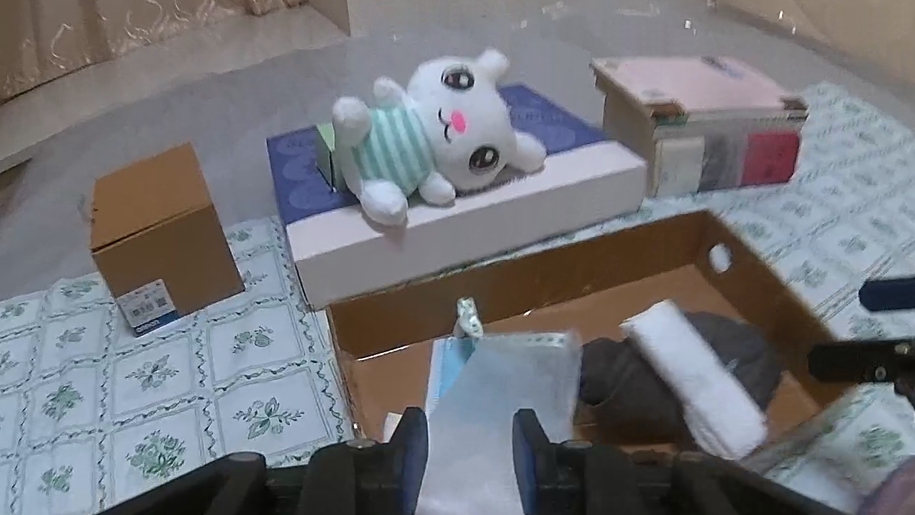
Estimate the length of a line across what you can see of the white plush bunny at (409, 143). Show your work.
Actual span ≈ 15.5 cm
Opposite edges: (341, 170), (506, 105)
Span in the image = √((506 - 341)² + (170 - 105)²) = 177 px
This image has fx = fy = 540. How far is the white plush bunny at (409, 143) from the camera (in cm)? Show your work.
Distance from the camera = focal length · actual span / span in the image = 540 · 15.5 / 177 = 47.3 cm
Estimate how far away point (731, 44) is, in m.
1.093
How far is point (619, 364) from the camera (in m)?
0.326
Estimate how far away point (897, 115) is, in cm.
83.8
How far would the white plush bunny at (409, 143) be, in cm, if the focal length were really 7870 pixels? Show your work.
Distance from the camera = focal length · actual span / span in the image = 7870 · 15.5 / 177 = 689.2 cm
